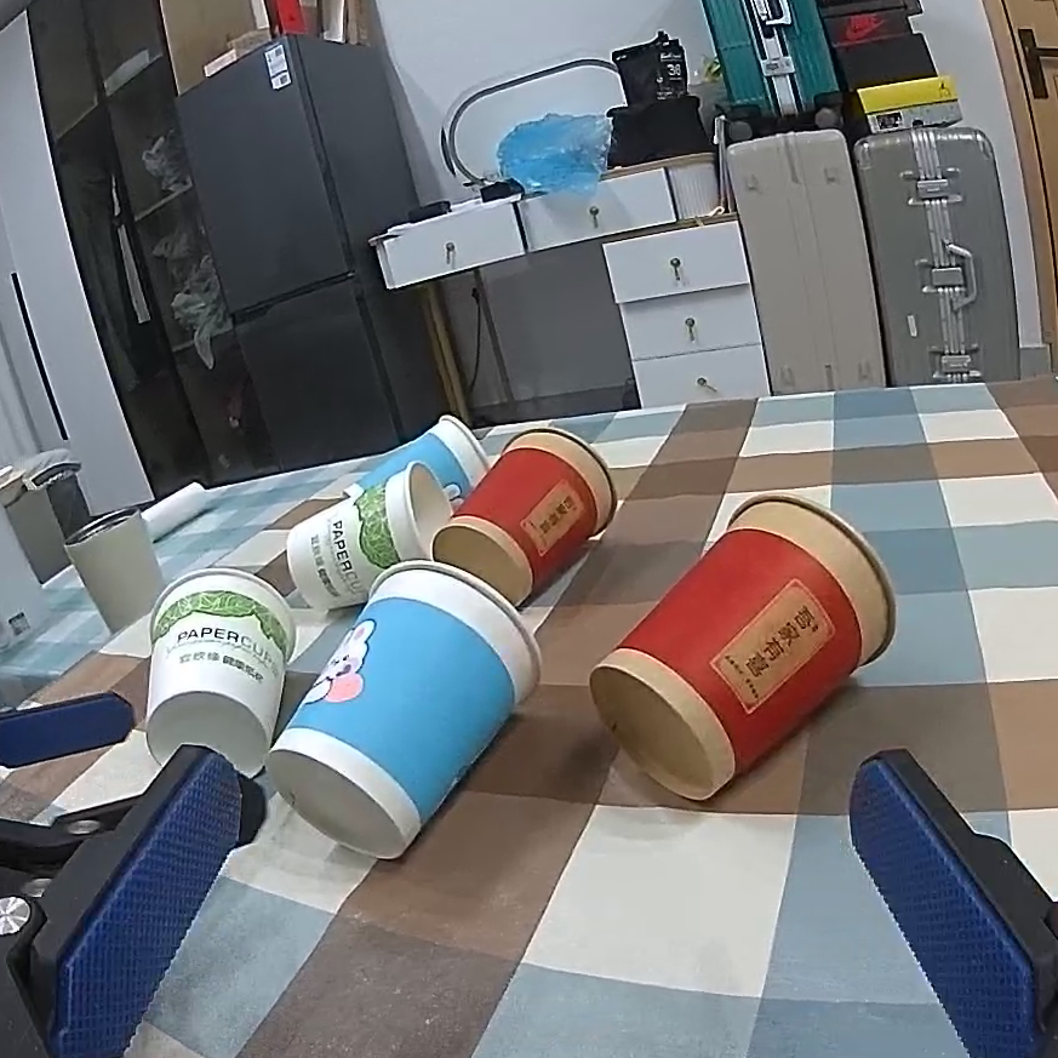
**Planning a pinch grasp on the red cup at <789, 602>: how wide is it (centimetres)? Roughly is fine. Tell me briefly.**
Side to side, the width of the red cup at <789, 602> is about 6 centimetres.

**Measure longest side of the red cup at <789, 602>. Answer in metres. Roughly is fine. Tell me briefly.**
The object referred to as the red cup at <789, 602> is roughly 0.11 metres long.

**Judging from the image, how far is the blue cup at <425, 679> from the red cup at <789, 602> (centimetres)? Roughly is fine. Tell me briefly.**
The blue cup at <425, 679> and the red cup at <789, 602> are 12 centimetres apart.

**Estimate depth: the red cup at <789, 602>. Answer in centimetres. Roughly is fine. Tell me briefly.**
Seen from the camera, the red cup at <789, 602> lies at a depth of 22 centimetres.

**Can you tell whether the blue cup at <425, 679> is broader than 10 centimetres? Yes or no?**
No.

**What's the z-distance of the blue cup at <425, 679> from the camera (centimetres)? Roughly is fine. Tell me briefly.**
In this image, the depth of the blue cup at <425, 679> is roughly 24 centimetres.

